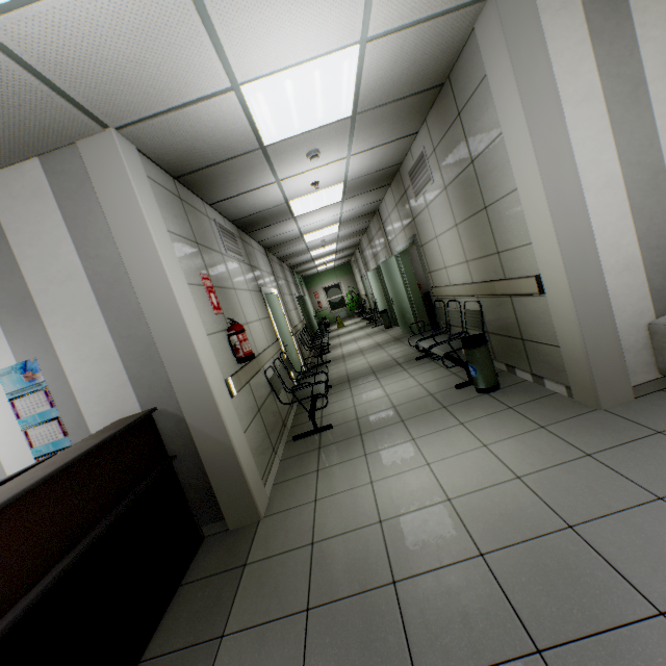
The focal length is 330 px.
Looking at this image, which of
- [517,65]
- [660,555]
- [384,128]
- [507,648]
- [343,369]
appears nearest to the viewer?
[507,648]

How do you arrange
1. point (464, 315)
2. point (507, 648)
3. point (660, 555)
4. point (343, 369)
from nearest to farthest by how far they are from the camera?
point (507, 648) < point (660, 555) < point (464, 315) < point (343, 369)

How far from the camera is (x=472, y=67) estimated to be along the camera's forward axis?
2932 mm

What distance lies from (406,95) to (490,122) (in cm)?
98

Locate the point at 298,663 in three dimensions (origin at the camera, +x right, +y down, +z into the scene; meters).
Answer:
(-0.16, 1.56, 1.58)

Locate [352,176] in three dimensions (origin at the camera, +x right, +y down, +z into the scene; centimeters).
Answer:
(30, -248, 527)

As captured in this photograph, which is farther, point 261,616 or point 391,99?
point 391,99

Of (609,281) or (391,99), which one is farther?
(391,99)

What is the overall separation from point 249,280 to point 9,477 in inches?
156

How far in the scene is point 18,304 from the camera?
2.64 meters

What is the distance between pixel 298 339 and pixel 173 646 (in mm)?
6969

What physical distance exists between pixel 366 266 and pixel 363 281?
2.57 meters

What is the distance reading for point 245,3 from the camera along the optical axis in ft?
6.14

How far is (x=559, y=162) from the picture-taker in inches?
100.0

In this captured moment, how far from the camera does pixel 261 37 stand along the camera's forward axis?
7.00ft

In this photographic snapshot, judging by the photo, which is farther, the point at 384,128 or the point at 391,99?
the point at 384,128

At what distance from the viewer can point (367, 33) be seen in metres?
2.41

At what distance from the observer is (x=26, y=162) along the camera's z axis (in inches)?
99.8

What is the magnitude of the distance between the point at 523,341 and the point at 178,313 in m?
3.44

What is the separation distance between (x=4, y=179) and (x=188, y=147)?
1.39 meters

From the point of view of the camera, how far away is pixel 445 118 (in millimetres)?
3666

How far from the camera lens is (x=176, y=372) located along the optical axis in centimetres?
268

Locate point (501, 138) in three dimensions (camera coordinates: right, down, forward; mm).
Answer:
(1453, -1678, 2879)
